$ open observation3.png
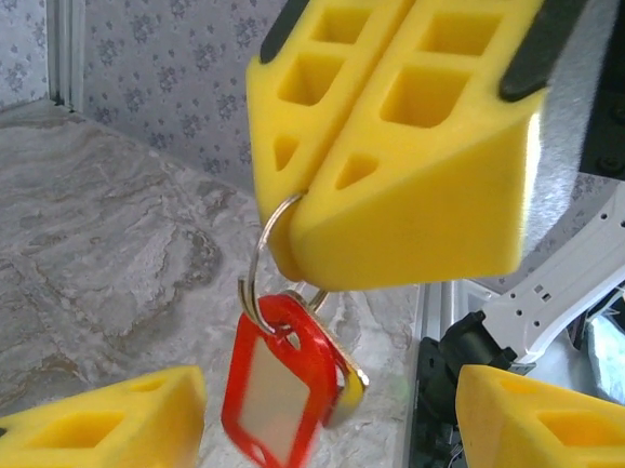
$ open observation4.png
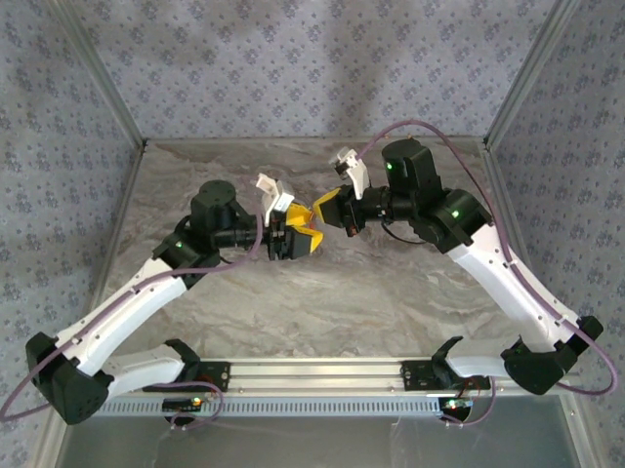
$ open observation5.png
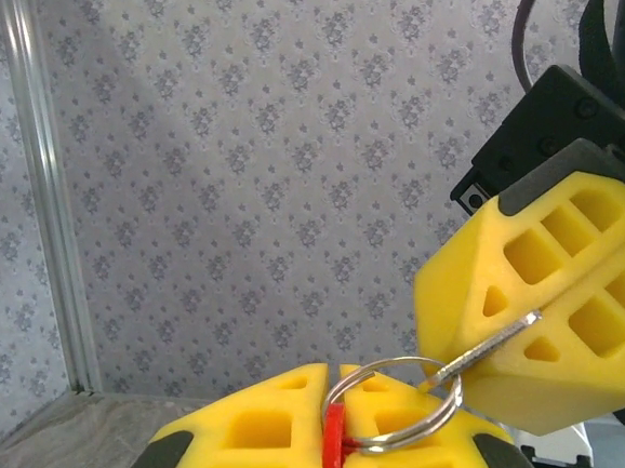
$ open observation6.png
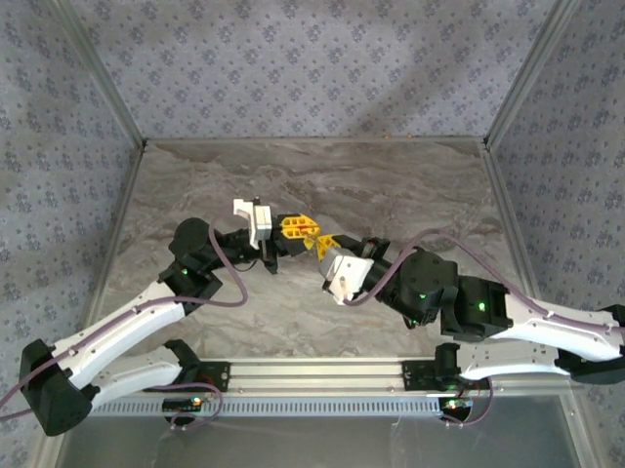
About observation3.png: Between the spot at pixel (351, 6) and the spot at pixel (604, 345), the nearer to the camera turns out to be the spot at pixel (351, 6).
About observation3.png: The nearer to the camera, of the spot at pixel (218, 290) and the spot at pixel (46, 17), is the spot at pixel (218, 290).
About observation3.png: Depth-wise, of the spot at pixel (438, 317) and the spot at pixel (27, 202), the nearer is the spot at pixel (27, 202).
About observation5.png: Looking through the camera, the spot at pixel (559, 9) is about 58.8 centimetres away.
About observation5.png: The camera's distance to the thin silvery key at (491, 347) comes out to 8.0 centimetres.
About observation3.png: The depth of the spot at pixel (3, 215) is 52.4 centimetres.
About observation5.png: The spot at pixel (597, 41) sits 17.4 centimetres from the camera.
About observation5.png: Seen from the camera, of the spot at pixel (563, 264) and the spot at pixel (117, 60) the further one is the spot at pixel (117, 60).
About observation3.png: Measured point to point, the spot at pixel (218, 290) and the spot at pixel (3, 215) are 27.4 centimetres apart.
